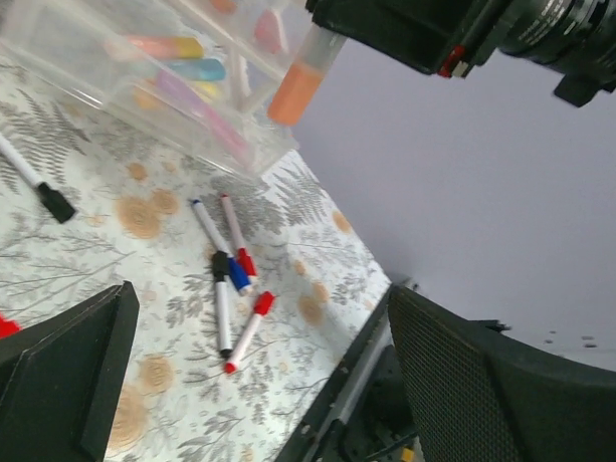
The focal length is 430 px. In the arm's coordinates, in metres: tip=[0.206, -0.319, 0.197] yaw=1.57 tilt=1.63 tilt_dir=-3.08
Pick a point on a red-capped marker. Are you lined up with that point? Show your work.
Red-capped marker: at (265, 300)
Where the gripper would land if lowered vertically: (48, 437)
Error right in the image ≈ 0.155 m
Error up in the image ≈ 0.166 m
Image right, in the arm's axes = (cos(yaw), sin(yaw)) = (cos(1.57), sin(1.57)) = (0.001, 1.000)
Image up, in the arm's axes = (-sin(yaw), cos(yaw)) = (-1.000, 0.001)
Move = error right · image right + error up · image up = 0.155 · (0.001, 1.000) + 0.166 · (-1.000, 0.001) = (-0.166, 0.155) m
Goal = tip + move = (0.206, -0.319) + (-0.166, 0.155) = (0.040, -0.164) m
Length of the move = √((-0.166)² + 0.155²) = 0.227 m
Lined up (within 0.02 m)? 0.227 ≥ 0.02, so no
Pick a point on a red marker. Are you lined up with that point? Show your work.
Red marker: at (244, 260)
Where the gripper would land if lowered vertically: (48, 437)
Error right in the image ≈ 0.126 m
Error up in the image ≈ 0.202 m
Image right, in the arm's axes = (cos(yaw), sin(yaw)) = (cos(1.57), sin(1.57)) = (0.001, 1.000)
Image up, in the arm's axes = (-sin(yaw), cos(yaw)) = (-1.000, 0.001)
Move = error right · image right + error up · image up = 0.126 · (0.001, 1.000) + 0.202 · (-1.000, 0.001) = (-0.202, 0.126) m
Goal = tip + move = (0.206, -0.319) + (-0.202, 0.126) = (0.004, -0.193) m
Length of the move = √((-0.202)² + 0.126²) = 0.238 m
Lined up (within 0.02 m)? 0.238 ≥ 0.02, so no
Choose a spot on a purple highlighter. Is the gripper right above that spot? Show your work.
Purple highlighter: at (171, 84)
Where the gripper would land if lowered vertically: (48, 437)
Error right in the image ≈ -0.031 m (as if seen from straight overhead; perspective puts the point's pixel right of the landing spot)
Error up in the image ≈ 0.224 m
Image right, in the arm's axes = (cos(yaw), sin(yaw)) = (cos(1.57), sin(1.57)) = (0.001, 1.000)
Image up, in the arm's axes = (-sin(yaw), cos(yaw)) = (-1.000, 0.001)
Move = error right · image right + error up · image up = -0.031 · (0.001, 1.000) + 0.224 · (-1.000, 0.001) = (-0.224, -0.031) m
Goal = tip + move = (0.206, -0.319) + (-0.224, -0.031) = (-0.018, -0.350) m
Length of the move = √((-0.224)² + (-0.031)²) = 0.226 m
Lined up (within 0.02 m)? 0.226 ≥ 0.02, so no
